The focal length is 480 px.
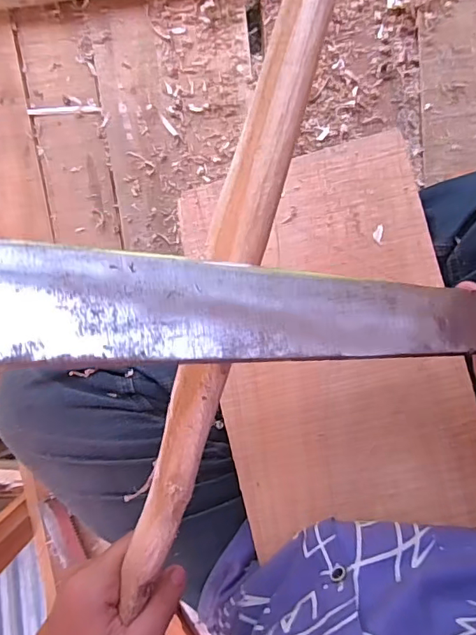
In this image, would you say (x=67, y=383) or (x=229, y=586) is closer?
(x=67, y=383)

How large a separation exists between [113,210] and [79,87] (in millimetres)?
142

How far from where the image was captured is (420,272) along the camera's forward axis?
1.284ft

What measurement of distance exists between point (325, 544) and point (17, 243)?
0.964 feet

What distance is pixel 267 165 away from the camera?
7.82 inches

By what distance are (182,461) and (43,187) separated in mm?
463

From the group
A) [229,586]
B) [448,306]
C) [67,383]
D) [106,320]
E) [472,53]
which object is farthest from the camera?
[472,53]

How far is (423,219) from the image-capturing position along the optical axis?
0.395 meters

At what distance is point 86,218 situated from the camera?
0.589m

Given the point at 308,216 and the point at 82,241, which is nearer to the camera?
the point at 308,216

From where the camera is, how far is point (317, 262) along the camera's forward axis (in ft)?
1.310

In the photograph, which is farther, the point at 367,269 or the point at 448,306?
the point at 367,269

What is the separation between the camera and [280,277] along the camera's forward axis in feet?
0.683

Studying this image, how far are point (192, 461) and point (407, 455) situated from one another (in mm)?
220

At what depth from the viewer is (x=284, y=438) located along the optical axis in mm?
393

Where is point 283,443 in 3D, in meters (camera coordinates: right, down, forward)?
(0.038, 0.105, 0.393)

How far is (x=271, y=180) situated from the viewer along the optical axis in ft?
0.649

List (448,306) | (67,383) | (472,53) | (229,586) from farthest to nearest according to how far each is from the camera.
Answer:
1. (472,53)
2. (229,586)
3. (67,383)
4. (448,306)

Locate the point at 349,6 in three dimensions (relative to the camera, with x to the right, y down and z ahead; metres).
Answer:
(0.122, -0.341, 0.537)

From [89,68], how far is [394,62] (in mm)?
345

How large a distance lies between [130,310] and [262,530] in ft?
0.942

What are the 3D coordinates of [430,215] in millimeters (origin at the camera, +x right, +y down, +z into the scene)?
(165, -87, 412)

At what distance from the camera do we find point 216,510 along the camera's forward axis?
425 mm
